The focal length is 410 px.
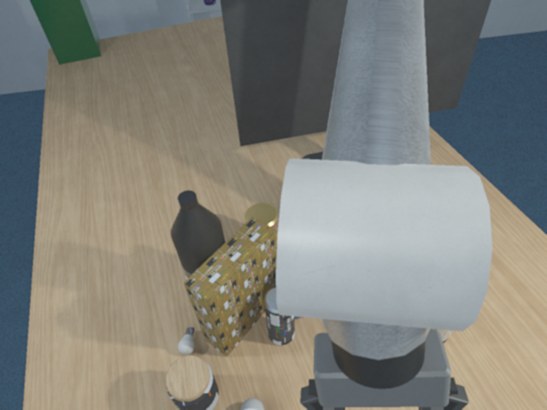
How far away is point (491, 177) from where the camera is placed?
2099 mm

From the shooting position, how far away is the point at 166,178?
3.744ft

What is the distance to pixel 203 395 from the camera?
65.9cm

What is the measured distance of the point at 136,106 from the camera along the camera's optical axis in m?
1.402

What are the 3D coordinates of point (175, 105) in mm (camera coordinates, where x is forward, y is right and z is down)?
(1394, -335, -341)

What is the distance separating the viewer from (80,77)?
156.2 centimetres

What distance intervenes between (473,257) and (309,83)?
74.9 centimetres

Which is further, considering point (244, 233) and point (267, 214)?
point (267, 214)

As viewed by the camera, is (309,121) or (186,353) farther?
(309,121)

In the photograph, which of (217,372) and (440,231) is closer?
(440,231)

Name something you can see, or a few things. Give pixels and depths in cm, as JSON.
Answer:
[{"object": "can", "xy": [276, 322], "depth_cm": 72.0}, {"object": "bulb", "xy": [187, 342], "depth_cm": 77.3}, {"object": "jar", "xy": [191, 384], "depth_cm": 65.3}, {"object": "box", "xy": [234, 284], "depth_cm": 67.6}]

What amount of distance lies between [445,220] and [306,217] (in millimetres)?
76

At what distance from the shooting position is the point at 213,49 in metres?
1.665

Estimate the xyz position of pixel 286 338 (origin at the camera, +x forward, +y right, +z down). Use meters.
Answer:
(0.769, 0.025, 0.252)

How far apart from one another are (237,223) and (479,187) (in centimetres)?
80.9

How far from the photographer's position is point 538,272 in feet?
2.865

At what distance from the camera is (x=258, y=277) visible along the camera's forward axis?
2.429ft

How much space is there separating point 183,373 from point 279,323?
0.179 m
